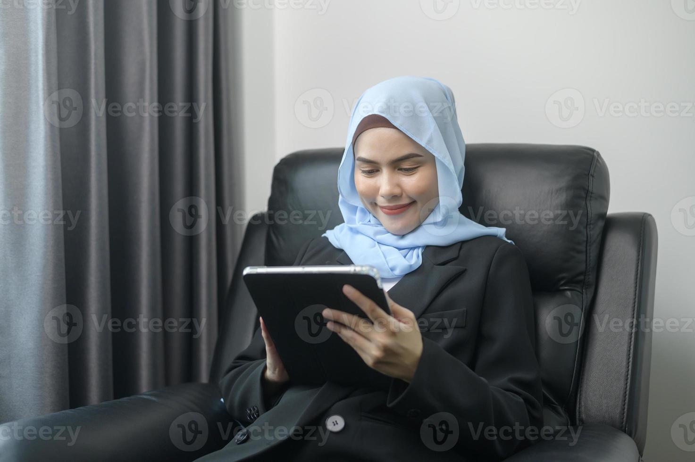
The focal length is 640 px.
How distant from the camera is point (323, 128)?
87.8 inches

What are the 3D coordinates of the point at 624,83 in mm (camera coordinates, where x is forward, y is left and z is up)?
(1781, -769, 409)

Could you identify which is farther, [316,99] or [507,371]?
[316,99]

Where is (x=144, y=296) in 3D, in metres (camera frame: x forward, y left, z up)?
(1.87, 0.59, -0.19)

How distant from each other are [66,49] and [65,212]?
1.42 feet

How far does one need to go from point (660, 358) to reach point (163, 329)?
1.48 metres

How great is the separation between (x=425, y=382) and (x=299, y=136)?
1400 mm

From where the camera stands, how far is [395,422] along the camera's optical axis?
1189 millimetres

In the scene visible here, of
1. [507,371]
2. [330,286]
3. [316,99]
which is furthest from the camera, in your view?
[316,99]

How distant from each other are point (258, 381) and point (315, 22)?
4.56ft

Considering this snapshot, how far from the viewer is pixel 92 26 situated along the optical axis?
1.69 metres

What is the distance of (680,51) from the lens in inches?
67.5

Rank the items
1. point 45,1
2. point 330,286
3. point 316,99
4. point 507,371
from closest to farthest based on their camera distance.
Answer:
1. point 330,286
2. point 507,371
3. point 45,1
4. point 316,99

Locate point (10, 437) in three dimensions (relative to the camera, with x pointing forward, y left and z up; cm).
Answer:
(111, 59, -36)

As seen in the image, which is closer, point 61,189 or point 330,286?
point 330,286

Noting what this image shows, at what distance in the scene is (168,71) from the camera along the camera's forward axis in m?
2.03

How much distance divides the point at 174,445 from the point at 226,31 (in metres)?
1.45

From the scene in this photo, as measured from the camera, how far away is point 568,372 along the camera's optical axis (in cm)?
137

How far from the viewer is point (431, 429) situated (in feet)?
3.76

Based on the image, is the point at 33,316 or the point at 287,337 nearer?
the point at 287,337

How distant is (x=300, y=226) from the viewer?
170 centimetres

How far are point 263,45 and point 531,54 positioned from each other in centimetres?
96

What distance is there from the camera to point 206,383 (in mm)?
1541
